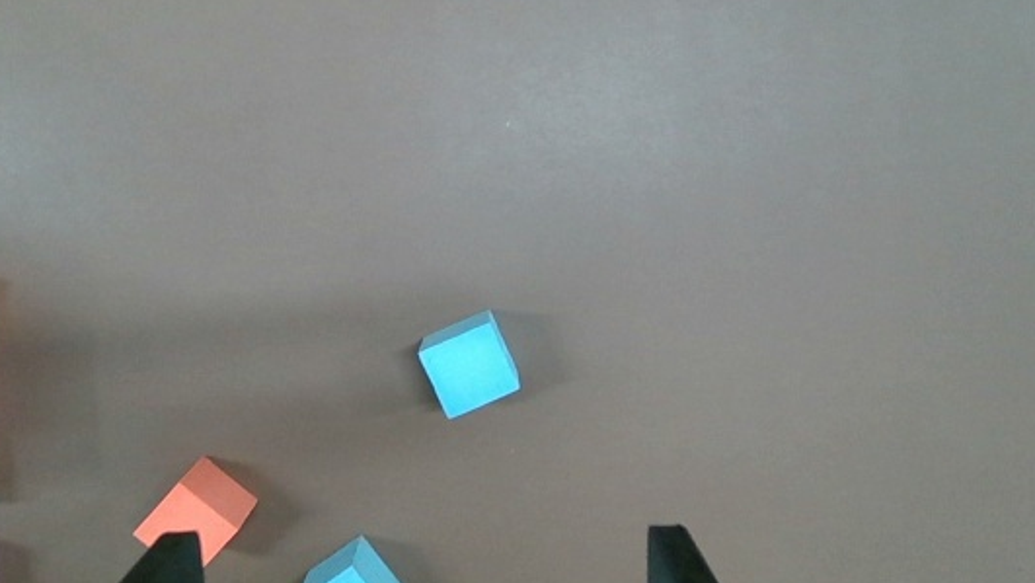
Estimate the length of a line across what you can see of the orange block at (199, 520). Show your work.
Real span ≈ 5.9 cm
Edges: (169, 494), (225, 543)
Span in pixels = √((225 - 169)² + (543 - 494)²) = 74 px
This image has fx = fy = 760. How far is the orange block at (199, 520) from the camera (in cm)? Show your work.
Distance = focal length × real span / span in pixels = 760 × 5.9 / 74 = 60.6 cm
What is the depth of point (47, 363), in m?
0.64
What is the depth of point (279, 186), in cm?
62.6
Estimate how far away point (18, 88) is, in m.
0.62
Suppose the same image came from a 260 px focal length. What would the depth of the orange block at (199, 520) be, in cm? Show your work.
Distance = focal length × real span / span in pixels = 260 × 5.9 / 74 = 20.7 cm
